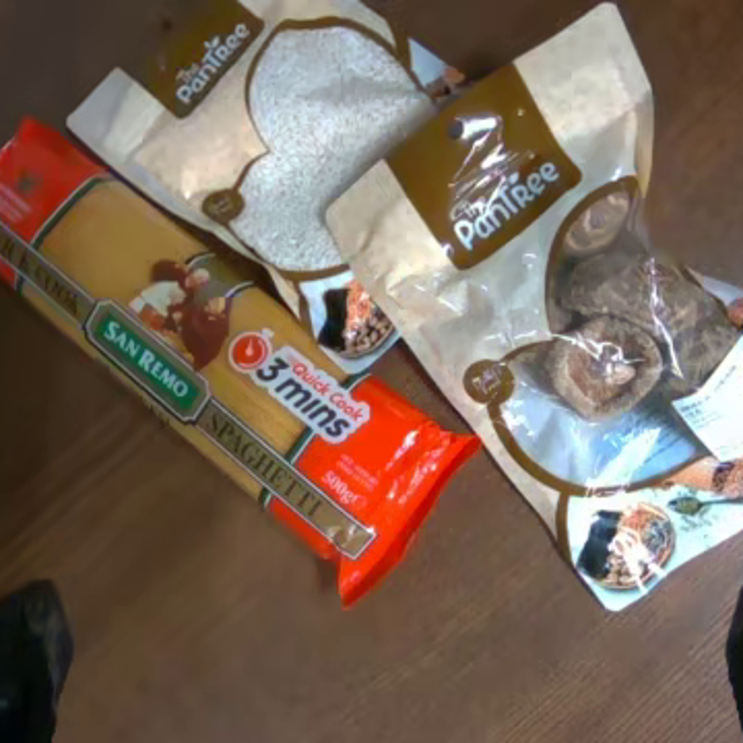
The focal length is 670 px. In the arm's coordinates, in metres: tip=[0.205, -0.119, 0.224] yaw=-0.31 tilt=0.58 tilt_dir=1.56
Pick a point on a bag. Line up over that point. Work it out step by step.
Bag: pixel (661, 399)
Spot straight below the gripper: (494, 501)
Error right in the picture ≈ 0.075 m
Error up in the picture ≈ 0.048 m
Picture right, in the arm's axes = (cos(yaw), sin(yaw)) = (cos(-0.31), sin(-0.31)) = (0.952, -0.305)
Picture up, in the arm's axes = (-sin(yaw), cos(yaw)) = (0.305, 0.952)
Move = error right × picture right + error up × picture up = 0.075 × (0.952, -0.305) + 0.048 × (0.305, 0.952) = (0.086, 0.023) m
New position = tip + move = (0.205, -0.119) + (0.086, 0.023) = (0.291, -0.096) m
Length of the move = √(0.086² + 0.023²) = 0.089 m
Lined up to begin with (within 0.02 m)? 0.089 ≥ 0.02, so no
